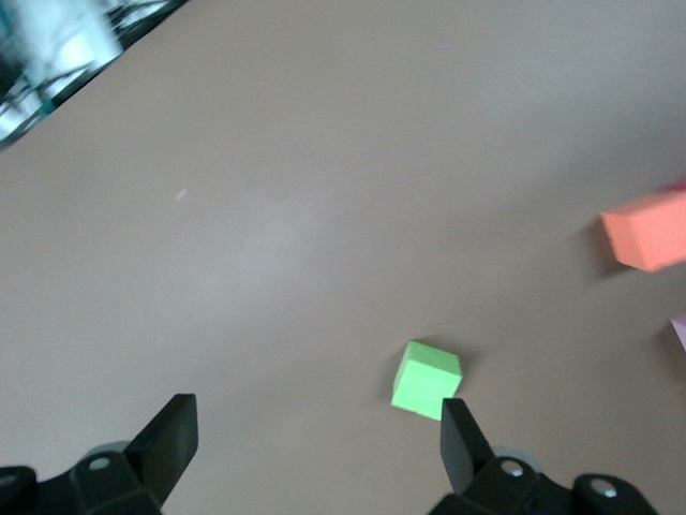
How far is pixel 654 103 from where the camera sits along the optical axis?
0.428m

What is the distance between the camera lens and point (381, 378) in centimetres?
53.3

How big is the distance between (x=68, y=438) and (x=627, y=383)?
0.787 metres

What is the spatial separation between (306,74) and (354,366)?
36.1 centimetres

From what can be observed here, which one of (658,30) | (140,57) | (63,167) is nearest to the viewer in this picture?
(658,30)

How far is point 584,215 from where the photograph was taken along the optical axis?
1.504ft

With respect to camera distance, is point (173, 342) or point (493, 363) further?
point (173, 342)

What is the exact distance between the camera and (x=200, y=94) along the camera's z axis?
50.7cm

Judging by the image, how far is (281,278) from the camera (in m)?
0.532

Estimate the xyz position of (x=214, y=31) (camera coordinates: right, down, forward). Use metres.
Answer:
(-0.156, -0.274, 0.490)

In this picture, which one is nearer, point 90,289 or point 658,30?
point 658,30

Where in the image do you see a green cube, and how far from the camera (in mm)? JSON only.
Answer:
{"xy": [426, 378], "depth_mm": 459}

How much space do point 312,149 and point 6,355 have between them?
22.27 inches

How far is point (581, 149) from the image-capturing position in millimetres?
447

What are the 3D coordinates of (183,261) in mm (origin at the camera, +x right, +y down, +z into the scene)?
(-216, -1, 550)

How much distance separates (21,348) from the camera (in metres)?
0.620

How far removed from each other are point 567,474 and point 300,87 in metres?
0.575

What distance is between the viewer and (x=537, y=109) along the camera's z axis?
1.467ft
